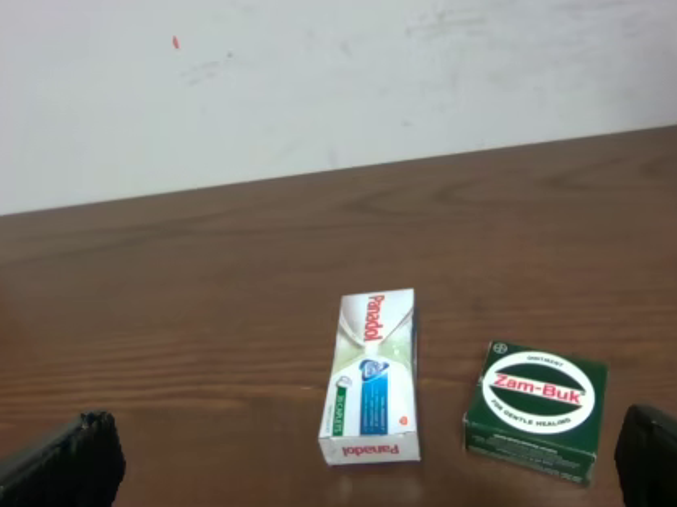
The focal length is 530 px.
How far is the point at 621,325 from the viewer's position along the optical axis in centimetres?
33.2

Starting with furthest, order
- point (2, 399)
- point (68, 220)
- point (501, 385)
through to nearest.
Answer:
point (68, 220)
point (2, 399)
point (501, 385)

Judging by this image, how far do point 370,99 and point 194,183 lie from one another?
9.15 inches

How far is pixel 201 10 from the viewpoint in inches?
21.03

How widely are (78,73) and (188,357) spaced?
14.76 inches

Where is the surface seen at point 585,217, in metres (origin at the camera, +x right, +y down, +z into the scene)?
(0.213, -0.031, 0.444)

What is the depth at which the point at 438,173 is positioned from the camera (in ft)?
1.844

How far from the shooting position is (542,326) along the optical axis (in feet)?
1.125

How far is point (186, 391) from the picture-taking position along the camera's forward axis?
34.9cm

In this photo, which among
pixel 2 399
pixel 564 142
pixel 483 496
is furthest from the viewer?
pixel 564 142

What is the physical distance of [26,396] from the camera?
1.216 ft

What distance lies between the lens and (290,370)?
13.72 inches

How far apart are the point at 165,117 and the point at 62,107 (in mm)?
116

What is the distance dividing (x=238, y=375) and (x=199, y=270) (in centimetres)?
15.2

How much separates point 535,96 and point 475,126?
0.231 ft

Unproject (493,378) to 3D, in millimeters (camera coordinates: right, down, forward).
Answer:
(84, 68, 282)

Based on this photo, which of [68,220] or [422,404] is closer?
[422,404]

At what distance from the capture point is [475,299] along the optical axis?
37.8 cm

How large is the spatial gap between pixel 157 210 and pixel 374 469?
1.407 ft

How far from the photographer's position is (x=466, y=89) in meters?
0.562

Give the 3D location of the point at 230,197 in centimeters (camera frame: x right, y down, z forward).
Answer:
(-12.2, -6.3, 59.7)

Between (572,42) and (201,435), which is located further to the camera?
(572,42)

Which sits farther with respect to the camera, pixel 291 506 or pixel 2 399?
pixel 2 399
